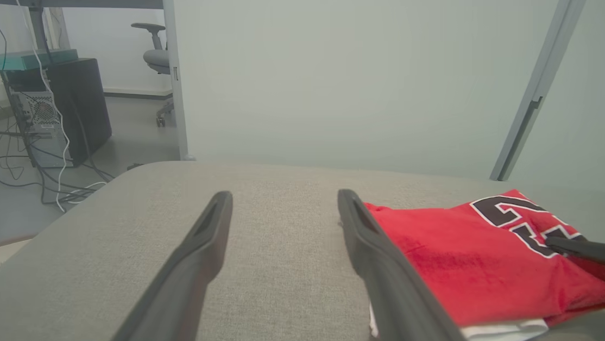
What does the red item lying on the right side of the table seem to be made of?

It seems to be made of fabric.

Along the viewing direction, how far away is point (403, 227)? Tell me briefly.

Looking through the camera, point (403, 227) is about 0.286 m away.

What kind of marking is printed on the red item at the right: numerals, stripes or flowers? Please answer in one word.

Numerals

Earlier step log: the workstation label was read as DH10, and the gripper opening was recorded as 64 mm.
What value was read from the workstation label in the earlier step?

The label read DH10.

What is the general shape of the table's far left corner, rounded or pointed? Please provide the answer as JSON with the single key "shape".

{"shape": "rounded"}

